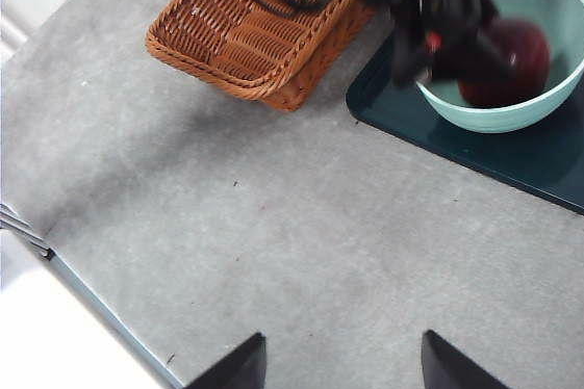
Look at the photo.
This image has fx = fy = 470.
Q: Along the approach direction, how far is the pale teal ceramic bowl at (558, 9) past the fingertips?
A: In the pointing direction, the distance still to close between the jaws and the pale teal ceramic bowl at (558, 9) is 25.9 centimeters.
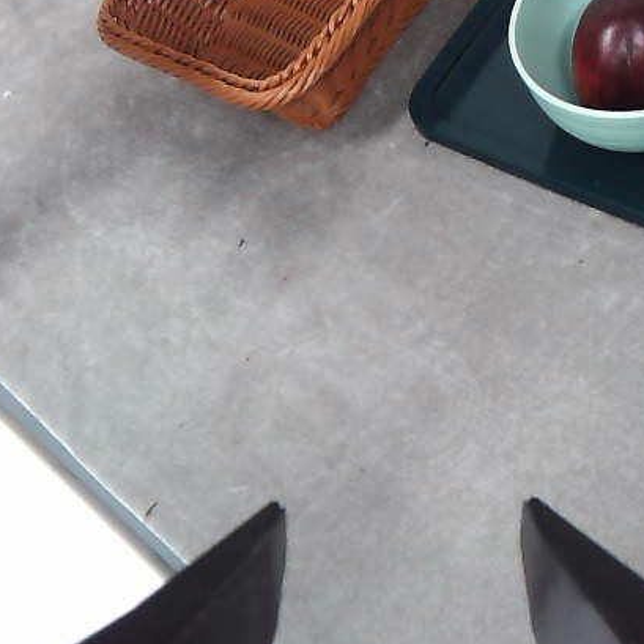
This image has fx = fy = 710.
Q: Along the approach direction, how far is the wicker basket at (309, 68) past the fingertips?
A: In the pointing direction, the distance still to close between the jaws and the wicker basket at (309, 68) is 28.9 centimeters.
